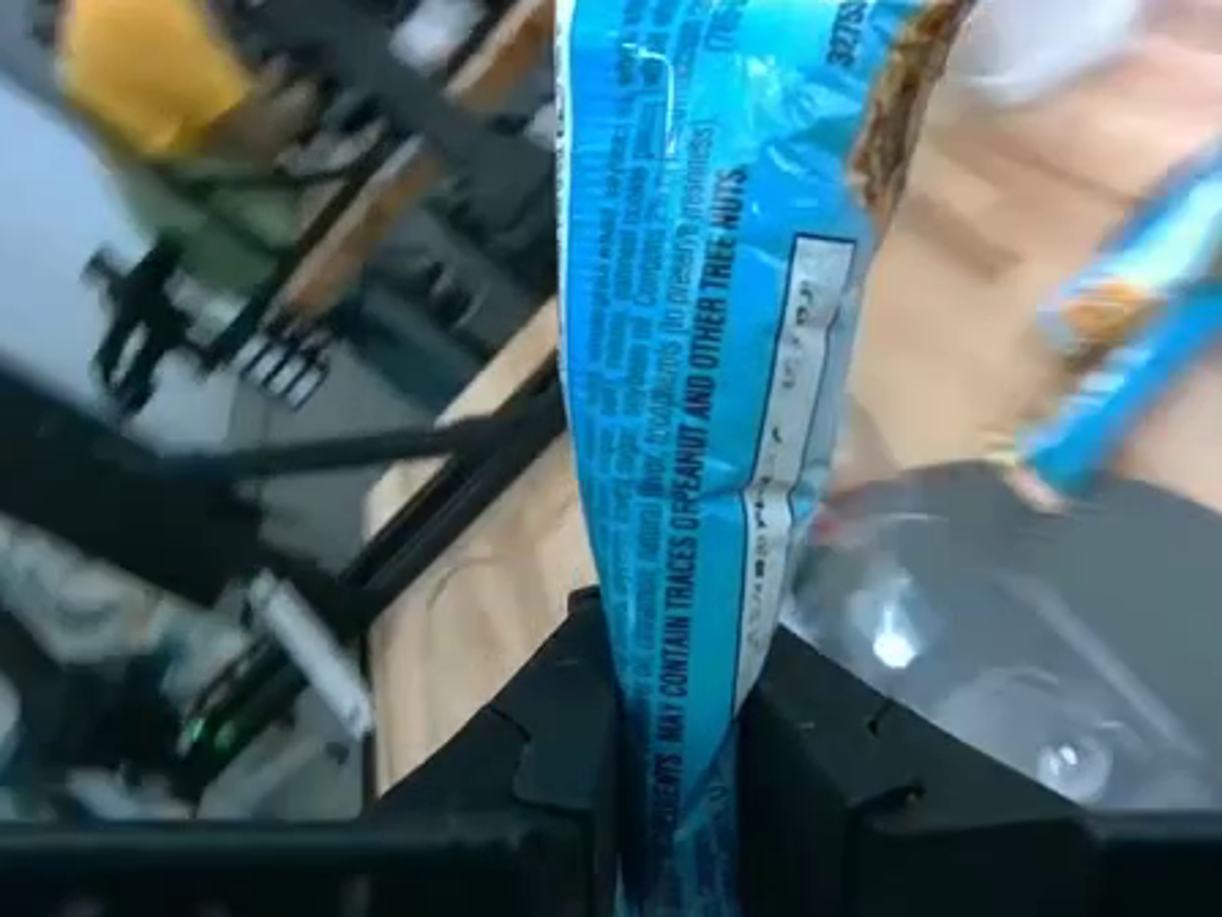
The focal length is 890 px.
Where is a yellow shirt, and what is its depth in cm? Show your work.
Pixel: (154, 77)
Edges: (64, 79), (252, 79)
Apparent span = 252 - 64 = 188 px
Physical span ≈ 33.4 cm
Distance = focal length × physical span / apparent span = 890 × 33.4 / 188 = 158.1 cm
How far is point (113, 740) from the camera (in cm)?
78.0
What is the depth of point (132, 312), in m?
1.682
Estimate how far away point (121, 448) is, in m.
0.671
